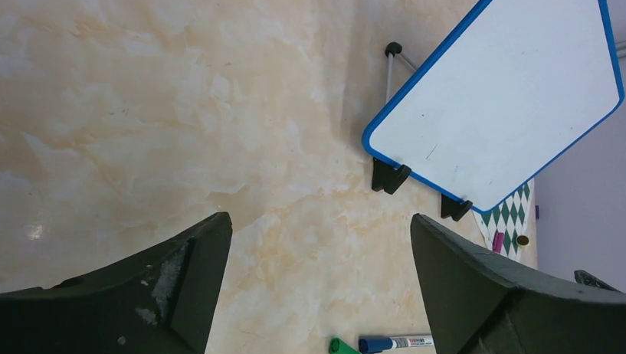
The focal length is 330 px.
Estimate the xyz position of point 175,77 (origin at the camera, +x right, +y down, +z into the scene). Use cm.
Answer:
(-8.1, -5.9, 19.7)

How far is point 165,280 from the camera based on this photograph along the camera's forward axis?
9.0cm

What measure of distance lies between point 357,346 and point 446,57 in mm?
251

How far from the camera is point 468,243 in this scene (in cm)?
10.5

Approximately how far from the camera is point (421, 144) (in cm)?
30.9

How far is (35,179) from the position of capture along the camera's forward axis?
0.149 metres

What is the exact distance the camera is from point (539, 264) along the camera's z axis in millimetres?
771

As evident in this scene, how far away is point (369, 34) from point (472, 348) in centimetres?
32.1

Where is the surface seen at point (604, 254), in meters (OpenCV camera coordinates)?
(0.630, 0.166, 0.695)

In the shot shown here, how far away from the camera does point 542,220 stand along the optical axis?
2.588 feet

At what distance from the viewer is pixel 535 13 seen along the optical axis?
0.249m

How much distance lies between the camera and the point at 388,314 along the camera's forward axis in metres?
0.324

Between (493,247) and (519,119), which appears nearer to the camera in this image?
(519,119)

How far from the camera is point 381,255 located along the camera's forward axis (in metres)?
0.323

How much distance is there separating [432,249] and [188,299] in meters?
0.084

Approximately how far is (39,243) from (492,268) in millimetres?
181

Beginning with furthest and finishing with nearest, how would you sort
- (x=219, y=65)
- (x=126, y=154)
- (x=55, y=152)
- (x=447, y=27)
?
(x=447, y=27) → (x=219, y=65) → (x=126, y=154) → (x=55, y=152)

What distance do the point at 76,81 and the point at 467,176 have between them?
14.50 inches

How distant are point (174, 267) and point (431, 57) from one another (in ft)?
0.756

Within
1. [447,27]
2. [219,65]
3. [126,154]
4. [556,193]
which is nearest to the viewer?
[126,154]

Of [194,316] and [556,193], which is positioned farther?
[556,193]

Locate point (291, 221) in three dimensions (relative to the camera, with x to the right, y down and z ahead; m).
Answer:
(-0.016, 0.034, 0.249)
